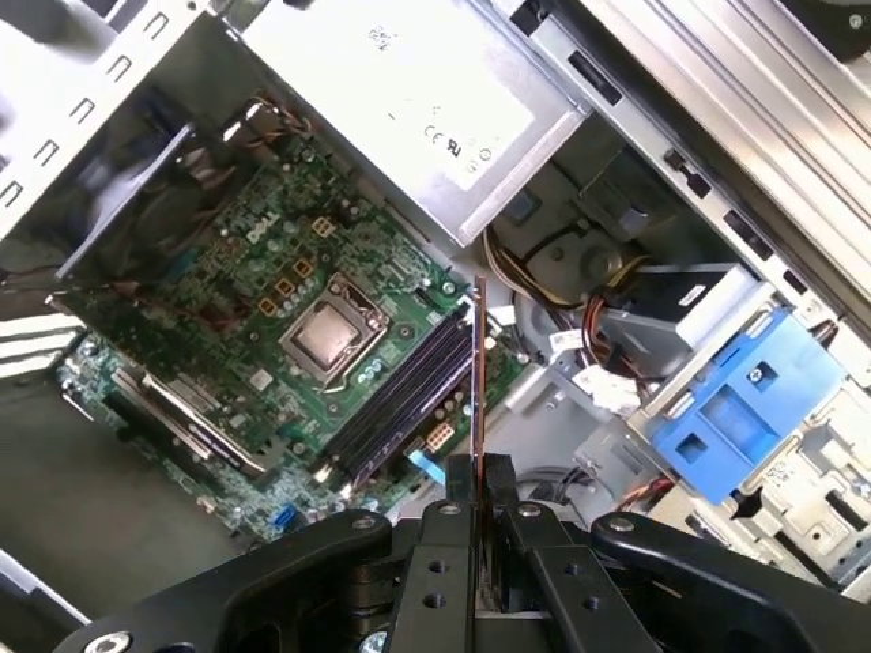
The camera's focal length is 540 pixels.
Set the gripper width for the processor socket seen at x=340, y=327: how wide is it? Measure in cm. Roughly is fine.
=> About 7 cm
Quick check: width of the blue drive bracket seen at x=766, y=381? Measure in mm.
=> About 44 mm
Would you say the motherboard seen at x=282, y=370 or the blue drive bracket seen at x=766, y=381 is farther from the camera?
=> The motherboard
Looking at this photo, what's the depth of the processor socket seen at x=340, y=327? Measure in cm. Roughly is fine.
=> About 37 cm
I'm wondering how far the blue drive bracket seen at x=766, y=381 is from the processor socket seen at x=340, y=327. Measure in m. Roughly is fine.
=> About 0.25 m
